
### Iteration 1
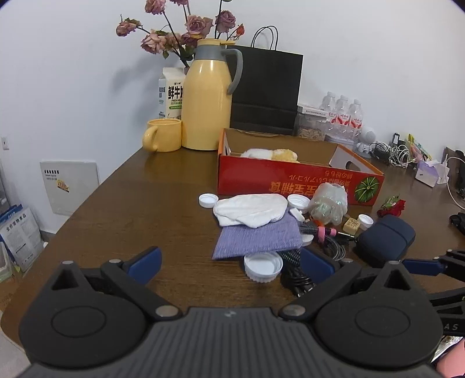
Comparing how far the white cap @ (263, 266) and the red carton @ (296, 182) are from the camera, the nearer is the white cap.
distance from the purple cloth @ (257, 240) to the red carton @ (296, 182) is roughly 0.15m
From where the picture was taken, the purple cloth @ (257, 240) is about 0.24m away.
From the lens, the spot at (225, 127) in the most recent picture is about 0.57m away.

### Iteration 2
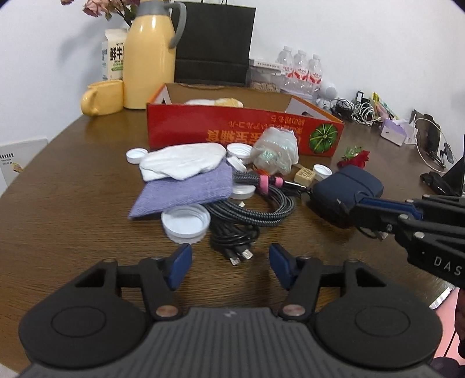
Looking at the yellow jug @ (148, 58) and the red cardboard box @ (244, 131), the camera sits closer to the red cardboard box.
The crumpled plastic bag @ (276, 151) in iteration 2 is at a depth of 0.25m.
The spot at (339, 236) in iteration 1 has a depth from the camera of 0.26m.

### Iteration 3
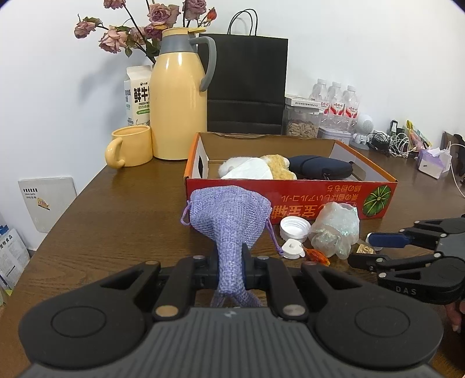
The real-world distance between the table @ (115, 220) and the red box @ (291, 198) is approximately 0.25m.
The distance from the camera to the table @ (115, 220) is 0.29m.
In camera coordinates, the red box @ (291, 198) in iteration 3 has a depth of 0.27m.
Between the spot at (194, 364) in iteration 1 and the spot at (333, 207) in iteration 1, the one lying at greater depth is the spot at (333, 207) in iteration 1.
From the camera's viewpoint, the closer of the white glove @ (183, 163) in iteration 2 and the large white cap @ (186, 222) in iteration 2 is the large white cap.
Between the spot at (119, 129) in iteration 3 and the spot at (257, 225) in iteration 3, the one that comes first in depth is the spot at (257, 225) in iteration 3.
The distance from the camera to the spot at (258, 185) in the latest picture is 0.25m.
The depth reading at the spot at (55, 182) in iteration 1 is 0.87m.
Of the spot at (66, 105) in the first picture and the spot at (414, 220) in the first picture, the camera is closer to the spot at (414, 220) in the first picture.
